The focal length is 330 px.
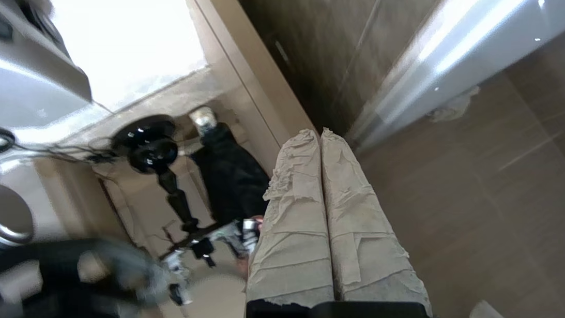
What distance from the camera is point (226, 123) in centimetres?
177.4

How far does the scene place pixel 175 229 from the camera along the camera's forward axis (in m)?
1.713

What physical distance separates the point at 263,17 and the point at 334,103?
12.55 inches

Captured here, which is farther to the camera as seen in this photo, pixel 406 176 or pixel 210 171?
pixel 210 171

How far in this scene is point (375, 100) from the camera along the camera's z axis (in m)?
0.501

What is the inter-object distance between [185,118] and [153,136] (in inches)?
8.57

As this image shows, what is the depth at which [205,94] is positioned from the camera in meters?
1.551

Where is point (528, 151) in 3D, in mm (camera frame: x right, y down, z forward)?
(887, -27, 1176)

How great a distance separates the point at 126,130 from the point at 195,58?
458mm

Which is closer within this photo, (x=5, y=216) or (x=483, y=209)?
(x=5, y=216)

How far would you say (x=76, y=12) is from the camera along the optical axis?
845 mm

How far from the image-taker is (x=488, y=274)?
44.99 inches

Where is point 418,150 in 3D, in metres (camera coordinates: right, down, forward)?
(0.500, -0.031, 1.217)

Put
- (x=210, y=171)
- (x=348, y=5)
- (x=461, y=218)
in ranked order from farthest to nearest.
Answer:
(x=210, y=171) > (x=461, y=218) > (x=348, y=5)

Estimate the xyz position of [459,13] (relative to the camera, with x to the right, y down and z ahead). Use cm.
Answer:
(15.5, -12.7, 28.7)

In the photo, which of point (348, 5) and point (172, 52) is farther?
point (172, 52)

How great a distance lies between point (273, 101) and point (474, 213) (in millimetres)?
1004

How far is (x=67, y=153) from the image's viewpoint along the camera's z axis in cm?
139.7

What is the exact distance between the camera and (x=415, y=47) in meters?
0.351

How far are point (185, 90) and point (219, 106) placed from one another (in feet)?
1.006

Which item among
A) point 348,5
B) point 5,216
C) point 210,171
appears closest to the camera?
point 348,5

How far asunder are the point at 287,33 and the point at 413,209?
788 millimetres

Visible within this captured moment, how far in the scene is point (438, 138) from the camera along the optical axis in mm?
1221
